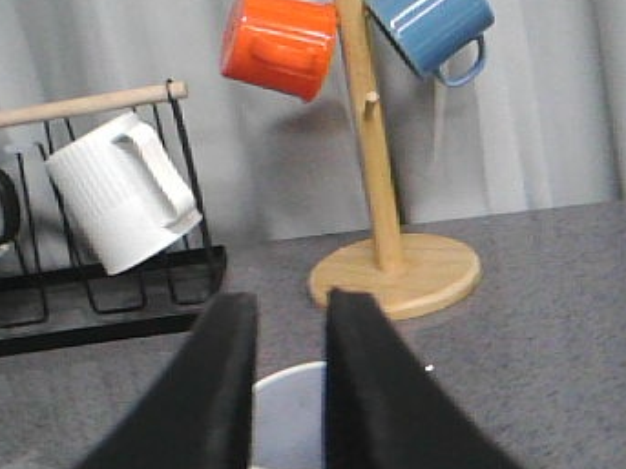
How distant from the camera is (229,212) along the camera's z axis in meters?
0.856

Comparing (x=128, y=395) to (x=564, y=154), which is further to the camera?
(x=564, y=154)

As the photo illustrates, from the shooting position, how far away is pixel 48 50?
82.9 cm

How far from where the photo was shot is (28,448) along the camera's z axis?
58.8 centimetres

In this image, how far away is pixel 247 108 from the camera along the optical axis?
0.809 metres

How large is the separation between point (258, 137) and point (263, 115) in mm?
22

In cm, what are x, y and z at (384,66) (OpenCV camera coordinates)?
(6.1, -14.3, 75.9)

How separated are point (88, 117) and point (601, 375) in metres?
0.434

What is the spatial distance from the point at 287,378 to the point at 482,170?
0.417 meters

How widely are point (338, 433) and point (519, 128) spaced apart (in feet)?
2.285

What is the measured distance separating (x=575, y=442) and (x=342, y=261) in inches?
11.32

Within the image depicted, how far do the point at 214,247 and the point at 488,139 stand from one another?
0.865 ft

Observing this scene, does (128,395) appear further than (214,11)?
No

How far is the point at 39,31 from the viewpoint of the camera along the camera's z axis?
825 millimetres

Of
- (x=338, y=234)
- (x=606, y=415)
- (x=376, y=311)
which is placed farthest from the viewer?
(x=338, y=234)

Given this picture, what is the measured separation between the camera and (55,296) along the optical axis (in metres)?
0.790

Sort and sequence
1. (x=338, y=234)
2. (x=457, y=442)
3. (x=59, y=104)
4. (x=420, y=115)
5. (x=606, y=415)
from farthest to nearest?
(x=338, y=234), (x=420, y=115), (x=59, y=104), (x=606, y=415), (x=457, y=442)

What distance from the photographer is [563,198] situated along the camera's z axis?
2.615 feet

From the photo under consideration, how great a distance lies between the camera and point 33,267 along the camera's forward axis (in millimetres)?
847

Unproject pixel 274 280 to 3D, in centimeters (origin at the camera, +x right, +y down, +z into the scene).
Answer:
(-3.2, 3.8, 76.3)

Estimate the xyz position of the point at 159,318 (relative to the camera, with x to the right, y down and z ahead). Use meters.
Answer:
(-0.121, 0.066, 0.718)

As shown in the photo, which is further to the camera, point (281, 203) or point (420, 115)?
point (281, 203)

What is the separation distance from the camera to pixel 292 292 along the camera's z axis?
73.3 centimetres
